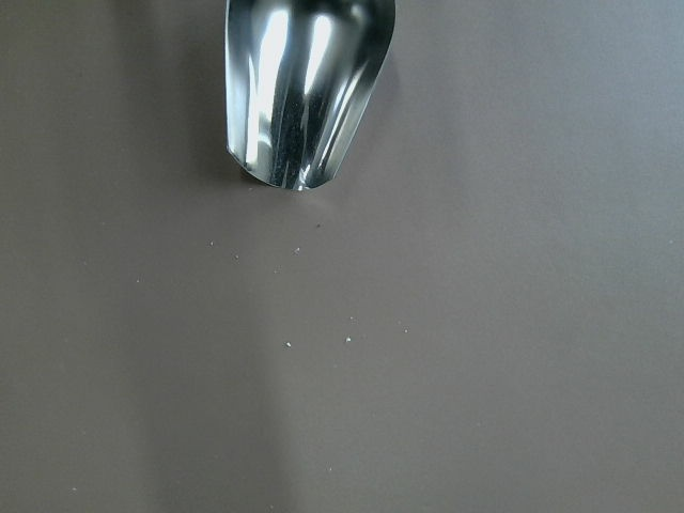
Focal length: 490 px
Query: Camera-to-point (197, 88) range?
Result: 32.0 cm, roughly.
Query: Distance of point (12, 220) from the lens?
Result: 32.2 cm.
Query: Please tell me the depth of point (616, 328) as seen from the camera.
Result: It's about 32.6 cm away.
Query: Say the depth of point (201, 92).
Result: Close to 32.0 cm.
